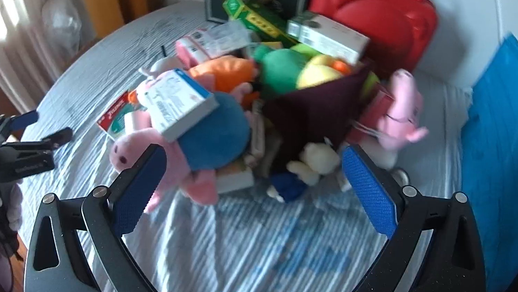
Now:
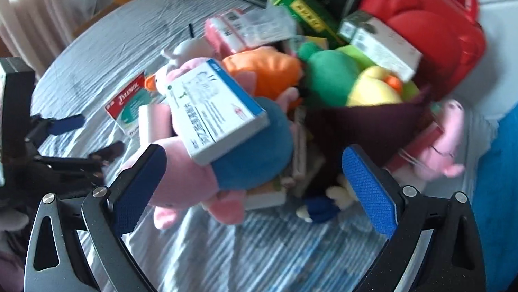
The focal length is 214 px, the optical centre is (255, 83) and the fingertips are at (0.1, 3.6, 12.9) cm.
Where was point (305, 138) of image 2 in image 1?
[263, 124]
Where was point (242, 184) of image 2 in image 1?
[208, 162]
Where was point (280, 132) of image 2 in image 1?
[232, 113]
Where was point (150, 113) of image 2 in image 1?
[134, 120]
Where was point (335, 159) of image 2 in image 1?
[290, 136]
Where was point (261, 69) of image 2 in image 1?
[218, 71]
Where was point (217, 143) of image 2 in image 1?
[179, 121]
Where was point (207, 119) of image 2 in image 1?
[172, 107]
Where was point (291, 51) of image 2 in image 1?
[248, 57]
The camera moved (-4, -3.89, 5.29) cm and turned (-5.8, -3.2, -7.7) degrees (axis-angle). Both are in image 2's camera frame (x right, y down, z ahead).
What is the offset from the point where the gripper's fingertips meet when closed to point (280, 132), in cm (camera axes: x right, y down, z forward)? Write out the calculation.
Same point in image 1: (232, 113)
Lens distortion: small
Without the rotation = (232, 113) rotated by (5.8, 3.2, 7.7) degrees = (242, 89)
Disparity in y = 89 - 132 = -43 px
Pixels from centre = 89 - 83 = 6 px
Depth = (focal length · move down - pixels from centre · move ahead) / disparity = (214 · (-3.89) - 6 · 5.29) / (-43) = (-832.46 - 31.74) / (-43) = -864.2 / (-43) = 20.1 cm
Right of the camera ≈ 2.5 cm
Down from the camera ≈ 4.7 cm
Offset = (right, down, depth) - fingertips = (2.5, 4.7, 20.1) - (0.1, 3.6, 12.9) = (2.4, 1.1, 7.2) cm
Between the fingers? no
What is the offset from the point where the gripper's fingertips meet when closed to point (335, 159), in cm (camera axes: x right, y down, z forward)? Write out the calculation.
Same point in image 1: (290, 136)
Lens distortion: too large to triangulate
Estimated depth ≈ 23.0 cm
Right of the camera ≈ 9.5 cm
Down from the camera ≈ 9.0 cm
Offset = (right, down, depth) - fingertips = (9.5, 9.0, 23.0) - (0.1, 3.6, 12.9) = (9.4, 5.4, 10.1) cm
Between the fingers? no
